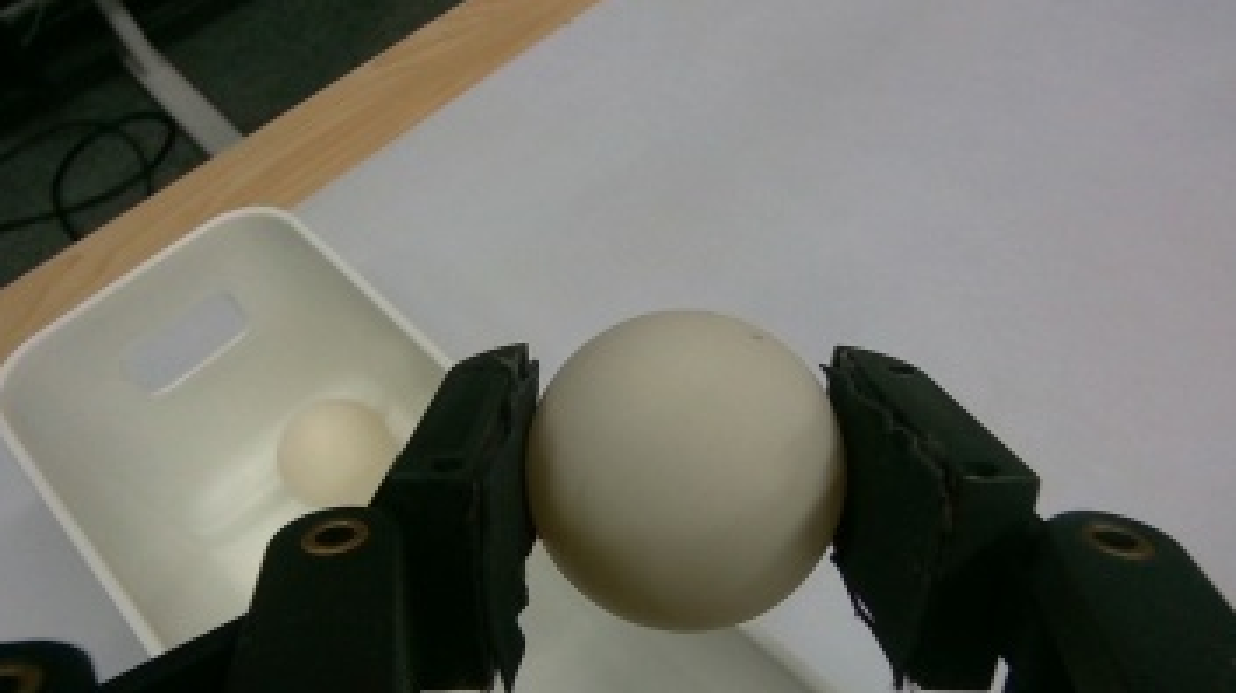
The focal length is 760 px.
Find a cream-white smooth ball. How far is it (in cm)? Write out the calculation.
Position in the image: (684, 435)
Endpoints: (530, 470), (842, 470)
Span in pixels = 842 − 530 = 312 px
Actual span ≈ 3.8 cm
Depth = focal length × actual span / span in pixels = 760 × 3.8 / 312 = 9.3 cm
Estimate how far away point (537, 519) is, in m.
0.10
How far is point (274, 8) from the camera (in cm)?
163.4
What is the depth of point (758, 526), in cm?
8.6
